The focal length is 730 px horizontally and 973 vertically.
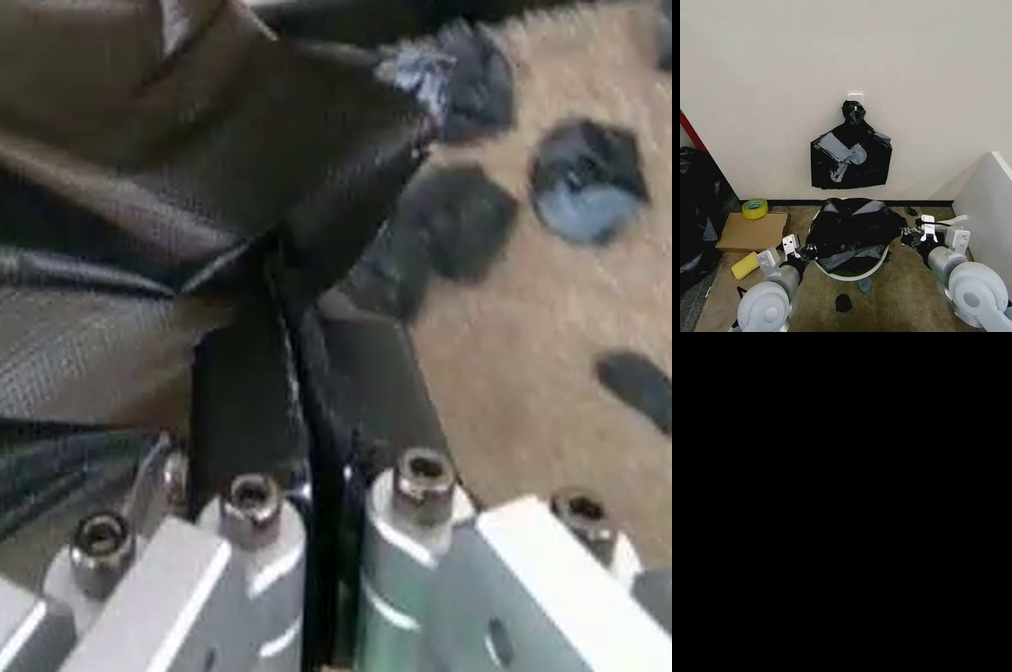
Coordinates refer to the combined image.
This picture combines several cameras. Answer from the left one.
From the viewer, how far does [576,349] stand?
448mm

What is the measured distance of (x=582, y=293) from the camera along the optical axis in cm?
45.7

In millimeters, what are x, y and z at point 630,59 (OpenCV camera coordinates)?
(183, -133, 497)

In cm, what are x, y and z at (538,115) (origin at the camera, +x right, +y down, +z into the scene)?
(12.8, -10.8, 50.2)

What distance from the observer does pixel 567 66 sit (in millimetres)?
506

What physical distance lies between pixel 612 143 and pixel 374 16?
0.548 ft

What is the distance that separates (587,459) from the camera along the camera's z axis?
424mm

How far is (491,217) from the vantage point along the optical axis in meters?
0.491

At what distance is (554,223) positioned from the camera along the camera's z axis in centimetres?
47.7

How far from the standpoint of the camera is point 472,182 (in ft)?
1.645

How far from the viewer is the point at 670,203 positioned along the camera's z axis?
46.3cm

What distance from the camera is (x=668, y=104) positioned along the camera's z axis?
482 millimetres

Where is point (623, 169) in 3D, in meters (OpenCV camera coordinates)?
(0.171, -0.076, 0.476)
